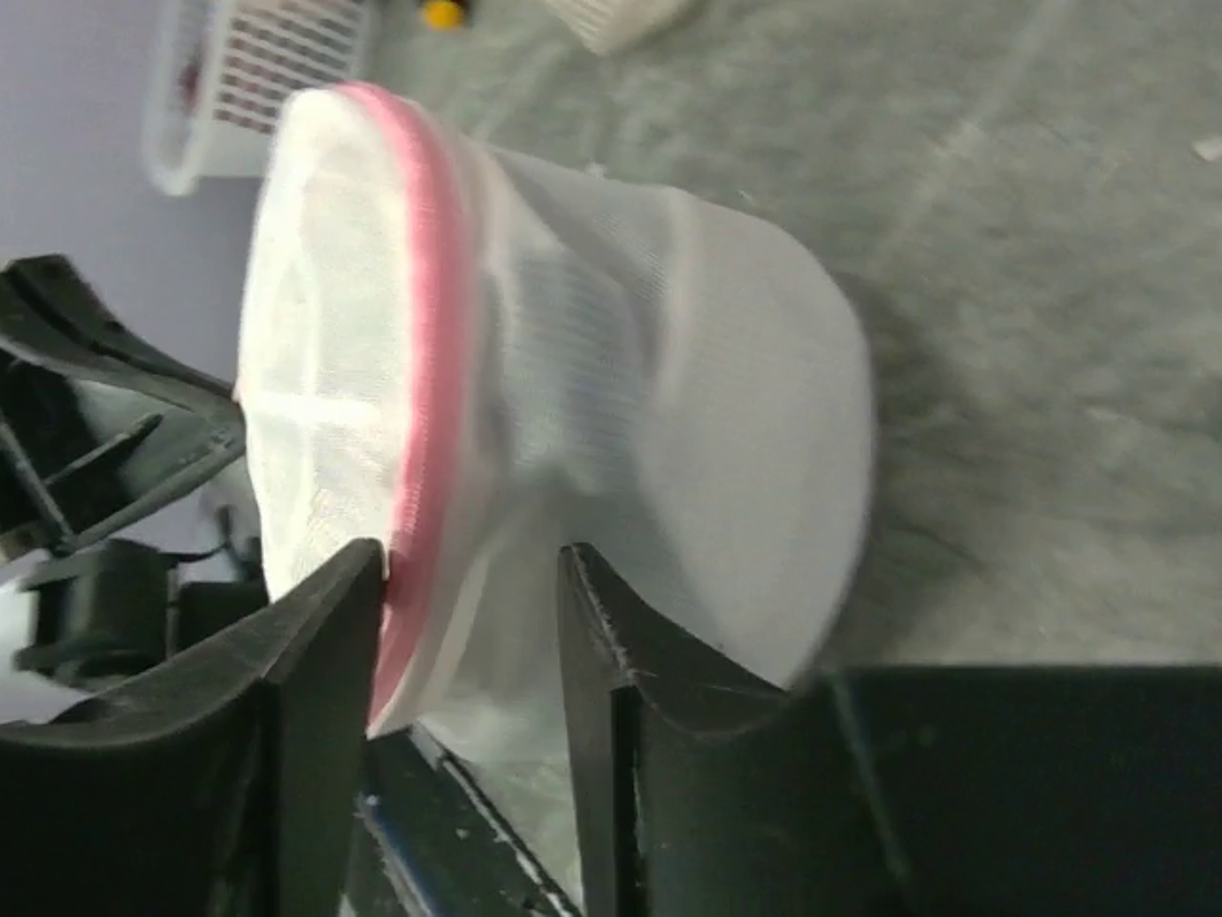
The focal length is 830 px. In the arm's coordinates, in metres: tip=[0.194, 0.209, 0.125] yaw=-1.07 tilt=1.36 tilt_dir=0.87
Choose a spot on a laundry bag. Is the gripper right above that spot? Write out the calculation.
Laundry bag: pixel (552, 367)
Spot straight below the gripper: (872, 592)
Gap right in the image ≈ 0.024 m, after correcting for the viewing angle (in raw pixels, the point is left of the landing spot)
Gap up in the image ≈ 0.029 m
Image right, in the arm's axes = (cos(yaw), sin(yaw)) = (cos(-1.07), sin(-1.07)) = (0.480, -0.877)
Image up, in the arm's axes = (-sin(yaw), cos(yaw)) = (0.877, 0.480)
Move = gap right · image right + gap up · image up = 0.024 · (0.480, -0.877) + 0.029 · (0.877, 0.480) = (0.037, -0.007) m
Goal = tip + move = (0.194, 0.209) + (0.037, -0.007) = (0.231, 0.202) m
Length of the move = √(0.037² + (-0.007)²) = 0.038 m
Lined up (within 0.02 m)? 0.038 ≥ 0.02, so no
